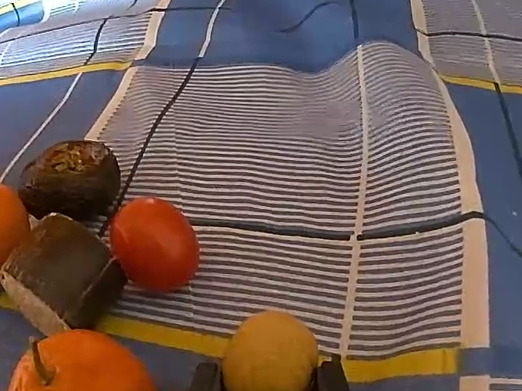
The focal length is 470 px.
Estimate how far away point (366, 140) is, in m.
0.17
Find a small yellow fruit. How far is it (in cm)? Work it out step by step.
Position in the image: (271, 355)
Edges: (226, 349), (310, 381)
Size in pixels = √((310 − 226)² + (381 − 349)²) = 90 px
Real size ≈ 2.2 cm
Distance from the camera = focal length × real size ÷ size in pixels = 470 × 2.2 ÷ 90 = 11.5 cm
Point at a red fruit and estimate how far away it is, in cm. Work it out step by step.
Position in the image: (154, 242)
Edges: (128, 202), (181, 287)
Size in pixels = √((181 − 128)² + (287 − 202)²) = 100 px
Real size ≈ 3.0 cm
Distance from the camera = focal length × real size ÷ size in pixels = 470 × 3.0 ÷ 100 = 14.1 cm
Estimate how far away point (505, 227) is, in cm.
13.6
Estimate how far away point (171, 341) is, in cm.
13.5
